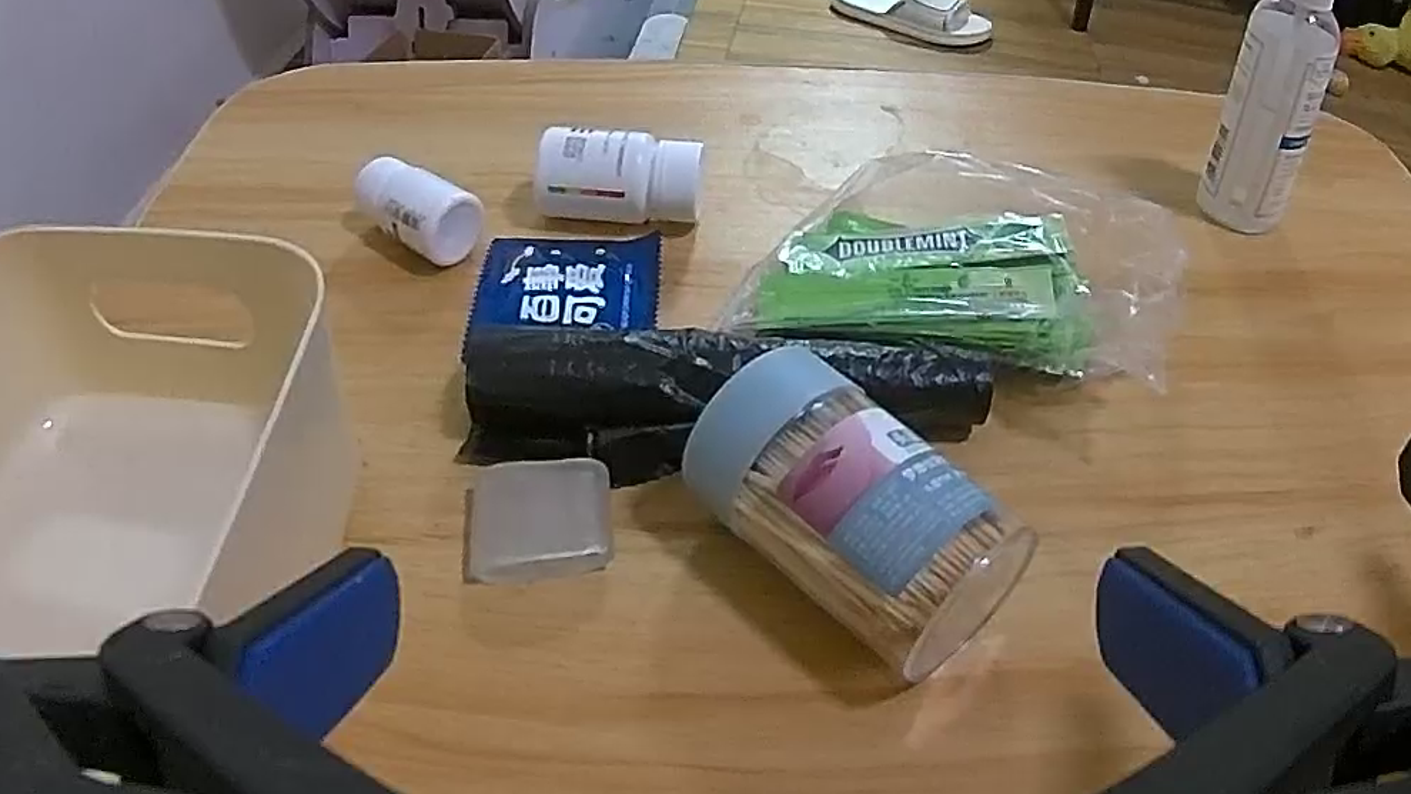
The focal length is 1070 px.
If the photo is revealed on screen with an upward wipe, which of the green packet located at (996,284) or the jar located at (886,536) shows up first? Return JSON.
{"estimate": "the jar"}
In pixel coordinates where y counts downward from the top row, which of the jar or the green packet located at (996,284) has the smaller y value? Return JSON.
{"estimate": "the green packet"}
